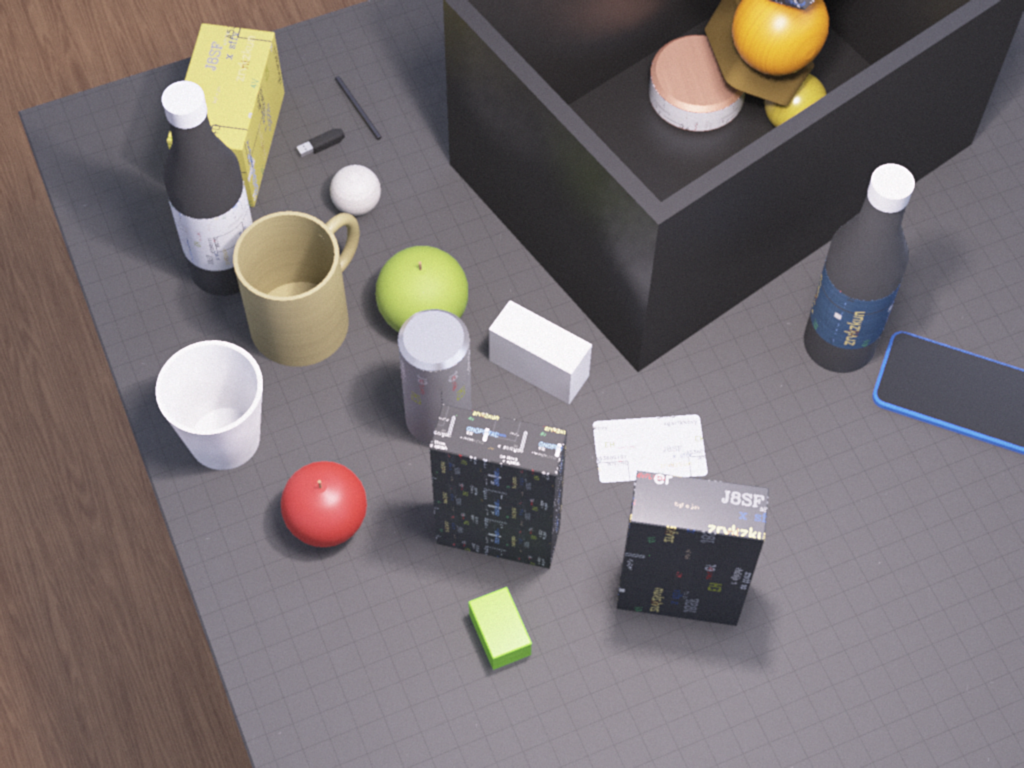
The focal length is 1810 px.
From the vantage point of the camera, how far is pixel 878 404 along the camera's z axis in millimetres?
1469

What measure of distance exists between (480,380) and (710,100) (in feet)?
1.069

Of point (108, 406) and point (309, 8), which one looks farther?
point (309, 8)

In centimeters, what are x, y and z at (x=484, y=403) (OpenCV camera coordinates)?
(-2.2, 1.6, 147.2)

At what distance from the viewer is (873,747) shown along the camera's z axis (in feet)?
4.389

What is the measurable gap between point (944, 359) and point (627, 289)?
0.922ft

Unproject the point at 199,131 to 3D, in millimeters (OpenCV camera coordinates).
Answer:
(-232, -188, 1347)

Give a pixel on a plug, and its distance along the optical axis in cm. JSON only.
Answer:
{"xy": [321, 142], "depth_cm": 158.0}

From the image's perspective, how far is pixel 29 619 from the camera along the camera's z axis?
2.093 m

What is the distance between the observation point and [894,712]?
135.1 cm

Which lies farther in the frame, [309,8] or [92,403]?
[309,8]

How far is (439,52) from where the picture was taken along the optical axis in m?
1.642

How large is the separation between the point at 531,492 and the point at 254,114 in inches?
17.38

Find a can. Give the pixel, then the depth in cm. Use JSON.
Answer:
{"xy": [433, 368], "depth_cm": 133.7}

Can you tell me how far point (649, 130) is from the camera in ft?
5.245

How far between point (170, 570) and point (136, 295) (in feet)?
2.221

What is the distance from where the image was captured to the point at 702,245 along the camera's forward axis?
137.4 cm

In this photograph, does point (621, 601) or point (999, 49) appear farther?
point (999, 49)

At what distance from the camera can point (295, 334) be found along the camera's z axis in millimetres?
1441
